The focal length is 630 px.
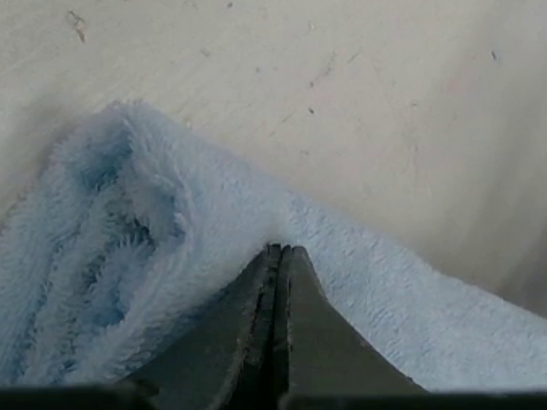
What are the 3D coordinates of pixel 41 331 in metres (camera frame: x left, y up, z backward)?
(0.048, -0.026, -0.138)

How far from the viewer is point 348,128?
207 millimetres

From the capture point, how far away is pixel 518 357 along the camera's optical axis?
177mm

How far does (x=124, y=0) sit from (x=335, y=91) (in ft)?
0.250

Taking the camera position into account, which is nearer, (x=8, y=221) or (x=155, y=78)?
(x=8, y=221)

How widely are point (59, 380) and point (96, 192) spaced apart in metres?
0.040

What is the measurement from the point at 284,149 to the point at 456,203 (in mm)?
96

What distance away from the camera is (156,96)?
6.32 inches

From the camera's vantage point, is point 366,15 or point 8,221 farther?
point 366,15

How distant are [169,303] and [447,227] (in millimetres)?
151

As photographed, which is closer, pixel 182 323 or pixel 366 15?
pixel 182 323

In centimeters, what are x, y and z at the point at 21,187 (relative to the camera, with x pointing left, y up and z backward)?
(5.4, 0.4, -14.1)

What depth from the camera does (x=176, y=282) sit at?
0.127 m

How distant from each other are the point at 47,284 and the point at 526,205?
0.738ft

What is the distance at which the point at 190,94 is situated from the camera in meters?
0.167

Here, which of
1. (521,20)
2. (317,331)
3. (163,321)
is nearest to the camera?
(317,331)

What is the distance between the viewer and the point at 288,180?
19.1 cm

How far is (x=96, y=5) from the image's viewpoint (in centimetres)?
14.8

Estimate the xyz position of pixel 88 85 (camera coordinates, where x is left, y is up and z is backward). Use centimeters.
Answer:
(4.3, 2.8, -14.9)

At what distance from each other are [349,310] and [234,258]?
0.036 meters

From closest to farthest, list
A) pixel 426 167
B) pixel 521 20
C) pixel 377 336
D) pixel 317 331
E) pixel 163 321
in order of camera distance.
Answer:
1. pixel 317 331
2. pixel 163 321
3. pixel 377 336
4. pixel 426 167
5. pixel 521 20

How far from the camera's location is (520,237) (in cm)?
28.8

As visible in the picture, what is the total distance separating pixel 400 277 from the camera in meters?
0.167
